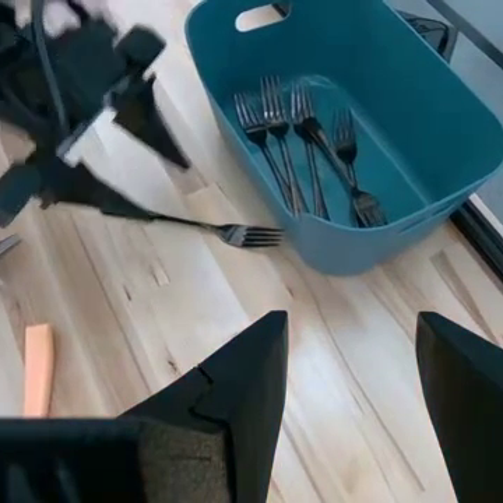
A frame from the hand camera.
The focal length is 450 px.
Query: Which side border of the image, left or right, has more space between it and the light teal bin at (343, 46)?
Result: left
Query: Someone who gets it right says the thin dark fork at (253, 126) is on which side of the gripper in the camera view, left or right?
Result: left
